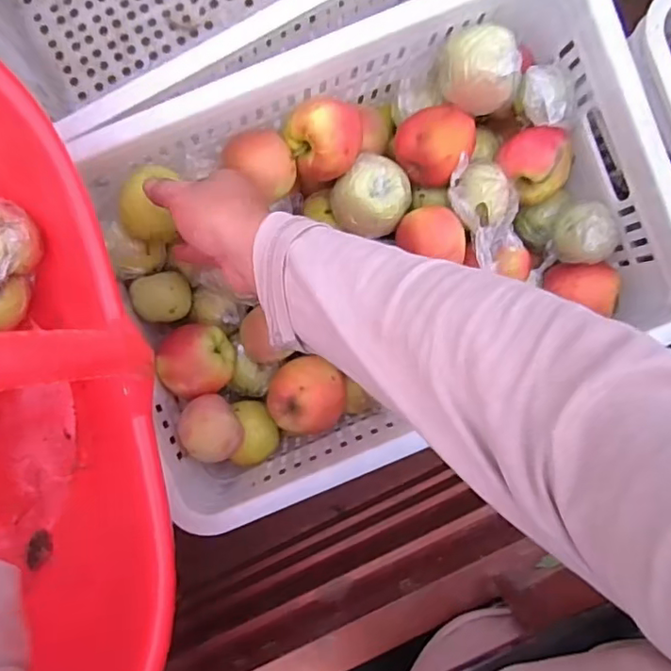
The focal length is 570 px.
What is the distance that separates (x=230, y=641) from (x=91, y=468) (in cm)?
25.1

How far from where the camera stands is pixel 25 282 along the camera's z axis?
0.472 m

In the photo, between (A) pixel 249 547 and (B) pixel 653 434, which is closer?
(B) pixel 653 434

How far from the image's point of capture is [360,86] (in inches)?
23.04

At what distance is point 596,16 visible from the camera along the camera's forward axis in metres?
0.515

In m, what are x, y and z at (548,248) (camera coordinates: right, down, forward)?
(0.228, -0.092, 0.627)

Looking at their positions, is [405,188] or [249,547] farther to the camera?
[249,547]

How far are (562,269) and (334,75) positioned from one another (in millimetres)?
303

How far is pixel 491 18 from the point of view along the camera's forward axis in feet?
1.838

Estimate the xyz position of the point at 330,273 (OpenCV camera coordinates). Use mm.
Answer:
(-3, -37, 353)

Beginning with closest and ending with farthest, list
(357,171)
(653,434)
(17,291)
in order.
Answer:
(653,434) → (17,291) → (357,171)

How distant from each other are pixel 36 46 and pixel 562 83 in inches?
25.47

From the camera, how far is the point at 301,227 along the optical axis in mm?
386

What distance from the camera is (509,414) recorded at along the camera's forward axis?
26.5 cm

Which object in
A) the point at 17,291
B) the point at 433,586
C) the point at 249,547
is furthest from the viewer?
the point at 249,547

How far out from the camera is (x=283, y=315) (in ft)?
1.305

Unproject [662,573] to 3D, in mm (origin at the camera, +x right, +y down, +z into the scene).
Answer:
(107, 78, 187)

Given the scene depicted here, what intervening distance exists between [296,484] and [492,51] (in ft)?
1.390

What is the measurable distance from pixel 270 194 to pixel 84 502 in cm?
33.1

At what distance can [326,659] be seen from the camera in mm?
505

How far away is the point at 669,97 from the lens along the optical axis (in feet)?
1.747

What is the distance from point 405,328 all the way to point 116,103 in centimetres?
33.7

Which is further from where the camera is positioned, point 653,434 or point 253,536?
point 253,536
